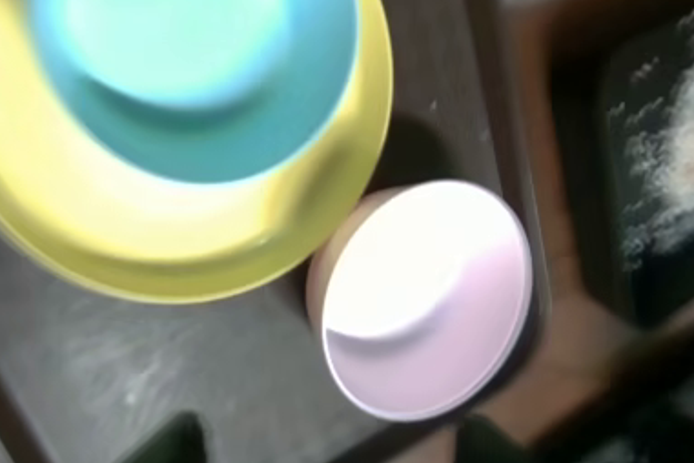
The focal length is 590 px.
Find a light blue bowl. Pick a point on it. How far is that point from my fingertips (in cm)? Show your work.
Where the fingertips would meet: at (317, 445), depth ≈ 9.5 cm
Light blue bowl: at (195, 26), depth ≈ 25.0 cm
Forward = object depth - fingertip depth = 25.0 - 9.5 = 15.5 cm
Right of the fingertips ≈ -5.3 cm
Down from the fingertips ≈ -12.2 cm
Distance = √(forward² + right² + down²) = √(15.5² + (-5.3)² + (-12.2)²) = 20.4 cm
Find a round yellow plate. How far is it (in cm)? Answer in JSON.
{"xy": [159, 241], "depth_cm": 26.6}
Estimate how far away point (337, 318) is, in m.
0.317
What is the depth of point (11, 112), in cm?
22.9
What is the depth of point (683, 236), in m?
0.430
